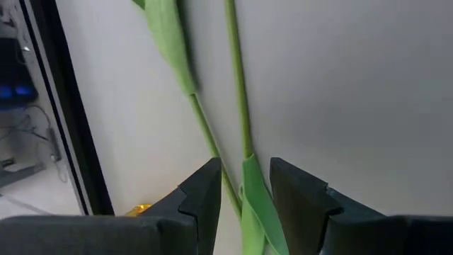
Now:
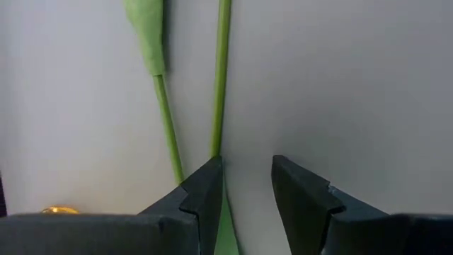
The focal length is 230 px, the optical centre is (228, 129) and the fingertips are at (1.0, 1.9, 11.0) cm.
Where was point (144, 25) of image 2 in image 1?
[173, 60]
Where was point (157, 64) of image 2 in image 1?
[188, 87]
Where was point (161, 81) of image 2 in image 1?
[195, 98]
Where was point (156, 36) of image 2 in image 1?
[184, 65]
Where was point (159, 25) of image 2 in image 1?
[185, 58]
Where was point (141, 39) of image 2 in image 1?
[173, 70]
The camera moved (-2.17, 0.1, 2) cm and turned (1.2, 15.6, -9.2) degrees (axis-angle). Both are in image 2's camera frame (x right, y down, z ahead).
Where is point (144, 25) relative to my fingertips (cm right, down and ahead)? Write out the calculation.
In image 1: (173, 60)
Lens distortion: small
With the camera's turn undone = (173, 60) rotated by (-1.2, -15.6, 9.2) degrees = (114, 44)
Disparity in x = 114 - 144 = -30 px
Pixels from centre = 114 - 228 = -114 px
Depth = (focal length * move right - pixels from centre * move ahead) / disparity = (230 * (-2.17) - (-114) * 2) / (-30) = (-499.1 - (-228)) / (-30) = -271.1 / (-30) = 9.0 cm
Right of the camera = (x - centre x) * depth / focal length = (144 - 228) * 9.0 / 230 = -3.3 cm
Down from the camera = (y - centre y) * depth / focal length = (25 - 129) * 9.0 / 230 = -4.1 cm
Offset = (right, down, depth) - fingertips = (-3.3, -4.1, 9.0) - (1.0, 1.9, 11.0) = (-4.3, -6.0, -2.0) cm
Is that point where the fingertips would close? no
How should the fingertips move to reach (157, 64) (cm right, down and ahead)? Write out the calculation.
In image 1: (188, 87)
Lens distortion: small
With the camera's turn undone = (188, 87) rotated by (-1.2, -15.6, 9.2) degrees = (127, 77)
Disparity in x = 127 - 157 = -30 px
Pixels from centre = 127 - 228 = -101 px
Depth = (focal length * move right - pixels from centre * move ahead) / disparity = (230 * (-2.17) - (-101) * 2) / (-30) = (-499.1 - (-202)) / (-30) = -297.1 / (-30) = 9.9 cm
Right of the camera = (x - centre x) * depth / focal length = (157 - 228) * 9.9 / 230 = -3.1 cm
Down from the camera = (y - centre y) * depth / focal length = (64 - 129) * 9.9 / 230 = -2.8 cm
Offset = (right, down, depth) - fingertips = (-3.1, -2.8, 9.9) - (1.0, 1.9, 11.0) = (-4.1, -4.7, -1.1) cm
Is that point where the fingertips would close? no
